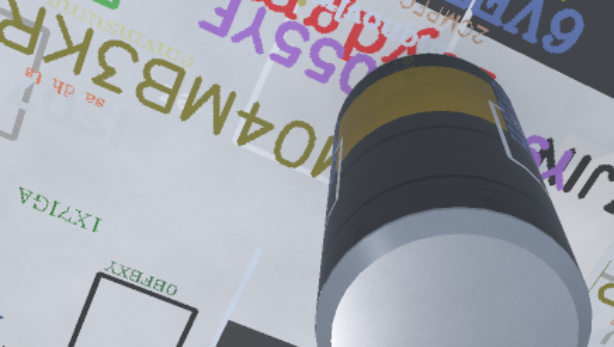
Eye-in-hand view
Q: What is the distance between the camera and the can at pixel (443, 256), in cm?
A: 18.5 cm
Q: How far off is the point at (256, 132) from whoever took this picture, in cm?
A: 30.8 cm
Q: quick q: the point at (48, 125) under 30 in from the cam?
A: Yes
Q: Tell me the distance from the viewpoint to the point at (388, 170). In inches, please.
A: 8.3 in
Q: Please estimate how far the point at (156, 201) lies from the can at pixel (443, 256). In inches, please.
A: 6.4 in
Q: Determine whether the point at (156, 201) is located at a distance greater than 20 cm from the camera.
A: Yes
